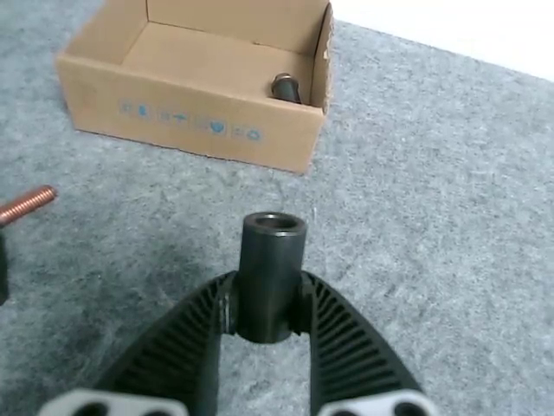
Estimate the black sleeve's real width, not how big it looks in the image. 2 cm.
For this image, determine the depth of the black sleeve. 11 cm.
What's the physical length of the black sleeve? 4 cm.
